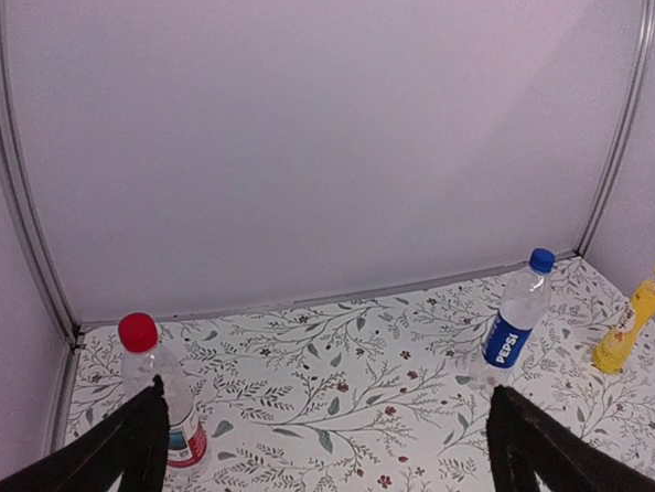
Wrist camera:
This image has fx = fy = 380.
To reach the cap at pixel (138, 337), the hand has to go left.
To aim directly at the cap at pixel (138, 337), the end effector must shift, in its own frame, down.
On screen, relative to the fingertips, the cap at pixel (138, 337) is higher.
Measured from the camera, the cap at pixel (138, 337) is 263 mm away.
